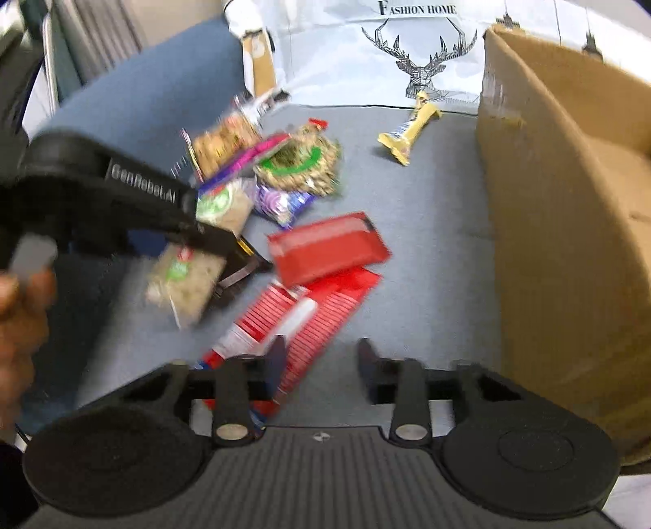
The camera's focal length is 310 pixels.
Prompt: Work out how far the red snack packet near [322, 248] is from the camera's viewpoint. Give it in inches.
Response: 8.5 inches

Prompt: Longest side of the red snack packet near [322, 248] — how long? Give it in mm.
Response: 82 millimeters

